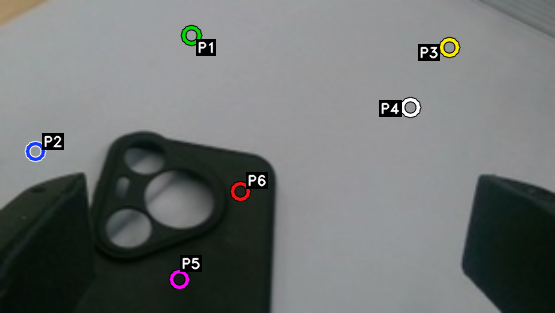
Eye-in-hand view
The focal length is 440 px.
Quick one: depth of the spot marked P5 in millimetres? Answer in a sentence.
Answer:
Looking through the camera, the spot marked P5 is about 161 mm away.
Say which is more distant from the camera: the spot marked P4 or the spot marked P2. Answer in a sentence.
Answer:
Between the spot marked P4 and the spot marked P2, the one lying at greater depth is the spot marked P4.
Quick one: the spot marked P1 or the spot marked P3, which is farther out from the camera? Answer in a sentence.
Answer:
Of the spot marked P3 and the spot marked P1, the camera is farther from the spot marked P3.
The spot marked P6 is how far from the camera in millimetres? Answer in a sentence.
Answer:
From the viewpoint of this photo, the spot marked P6 is 193 mm away.
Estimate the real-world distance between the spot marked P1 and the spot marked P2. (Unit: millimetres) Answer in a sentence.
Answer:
A straight line from the spot marked P1 to the spot marked P2 would be 118 mm long.
